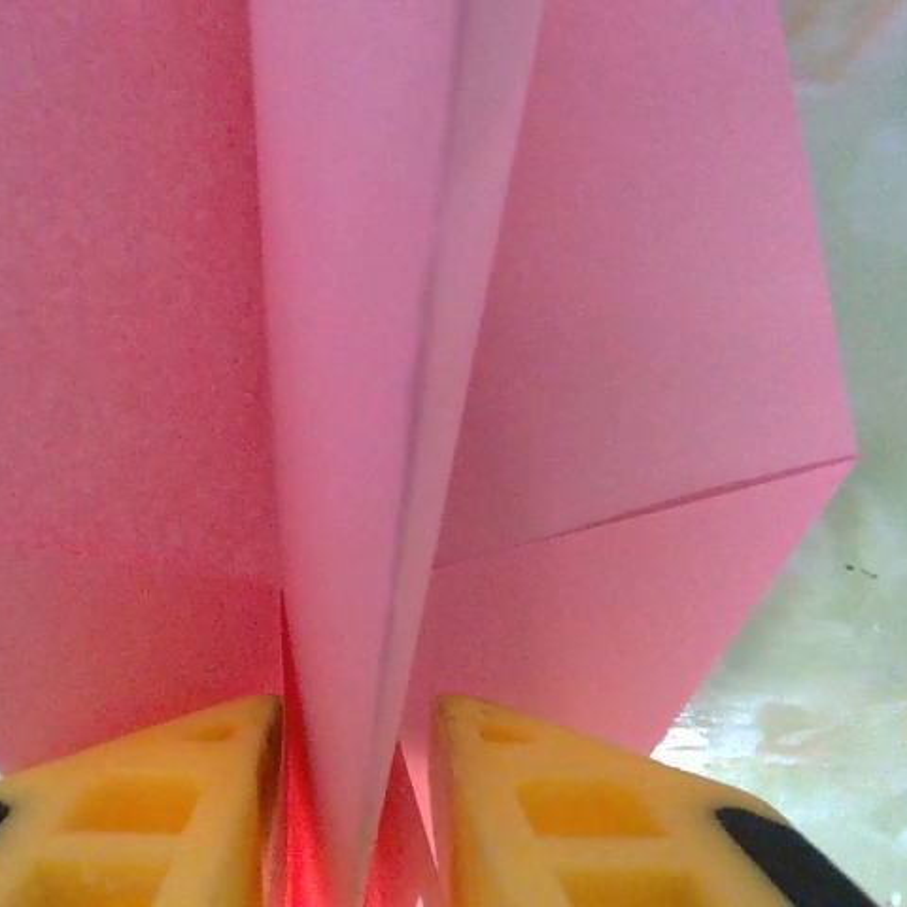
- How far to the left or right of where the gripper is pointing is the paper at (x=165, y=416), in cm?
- Left by 2 cm
